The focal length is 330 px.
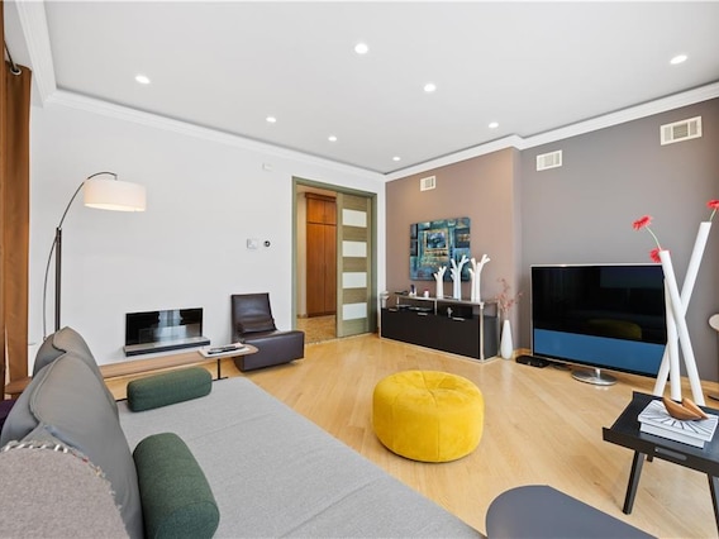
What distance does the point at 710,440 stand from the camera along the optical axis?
4.95 feet

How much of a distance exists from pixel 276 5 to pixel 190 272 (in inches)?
123

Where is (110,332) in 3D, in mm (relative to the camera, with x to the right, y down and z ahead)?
(-2729, 694, 3795)

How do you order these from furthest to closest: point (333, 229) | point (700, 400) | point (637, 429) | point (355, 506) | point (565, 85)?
point (333, 229), point (565, 85), point (700, 400), point (637, 429), point (355, 506)

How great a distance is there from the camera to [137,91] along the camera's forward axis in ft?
11.5

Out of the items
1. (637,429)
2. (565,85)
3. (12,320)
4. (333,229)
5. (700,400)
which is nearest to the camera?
(637,429)

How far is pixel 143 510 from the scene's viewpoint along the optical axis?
3.24 feet

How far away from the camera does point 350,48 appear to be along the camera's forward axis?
2693mm

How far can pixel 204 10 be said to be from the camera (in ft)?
7.74

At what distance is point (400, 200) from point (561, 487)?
16.4 ft

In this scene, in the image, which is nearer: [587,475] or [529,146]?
[587,475]

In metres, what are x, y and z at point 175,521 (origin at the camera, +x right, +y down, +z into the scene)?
(-0.49, 0.67, 0.91)

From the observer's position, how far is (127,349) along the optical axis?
3.82 meters

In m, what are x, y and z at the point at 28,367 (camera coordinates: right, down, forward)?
(-2.74, 0.82, 2.90)

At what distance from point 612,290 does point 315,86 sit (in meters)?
3.69

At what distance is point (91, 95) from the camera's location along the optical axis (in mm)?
3593

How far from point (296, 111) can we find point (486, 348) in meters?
3.81

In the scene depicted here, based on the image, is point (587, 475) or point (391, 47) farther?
point (391, 47)

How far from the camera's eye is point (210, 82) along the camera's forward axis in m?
3.28

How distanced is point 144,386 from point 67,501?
1.56m

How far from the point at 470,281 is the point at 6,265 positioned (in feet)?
15.9

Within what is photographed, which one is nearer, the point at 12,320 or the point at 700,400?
the point at 700,400

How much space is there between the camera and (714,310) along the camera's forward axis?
3018mm
